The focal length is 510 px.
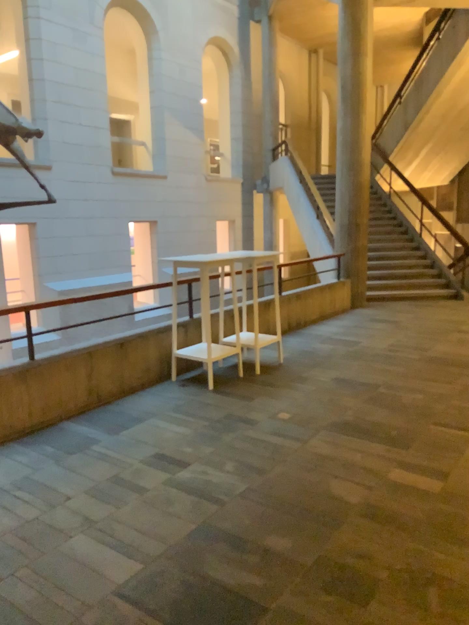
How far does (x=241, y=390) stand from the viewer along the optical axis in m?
4.51

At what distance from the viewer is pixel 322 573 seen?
2.20m

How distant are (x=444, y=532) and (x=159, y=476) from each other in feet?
5.19

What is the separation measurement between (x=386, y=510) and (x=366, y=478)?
0.33m

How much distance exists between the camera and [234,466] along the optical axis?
3.16 meters

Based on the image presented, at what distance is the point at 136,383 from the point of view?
4652 mm

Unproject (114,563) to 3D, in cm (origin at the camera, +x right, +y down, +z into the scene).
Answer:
(-53, 116, 229)

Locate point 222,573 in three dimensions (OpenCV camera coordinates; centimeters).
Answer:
(-5, 117, 222)

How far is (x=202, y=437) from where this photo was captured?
11.8 feet

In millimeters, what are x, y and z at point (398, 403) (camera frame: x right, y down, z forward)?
(1336, 789, 4141)

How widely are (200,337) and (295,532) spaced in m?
2.50

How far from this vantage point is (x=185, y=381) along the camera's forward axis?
15.8ft

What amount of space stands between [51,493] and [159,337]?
209cm

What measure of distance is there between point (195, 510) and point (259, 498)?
0.36m

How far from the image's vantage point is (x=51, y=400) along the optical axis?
13.0 feet

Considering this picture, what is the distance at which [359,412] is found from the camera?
397cm

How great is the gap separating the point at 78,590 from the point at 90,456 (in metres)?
1.26

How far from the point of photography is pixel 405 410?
3984 millimetres
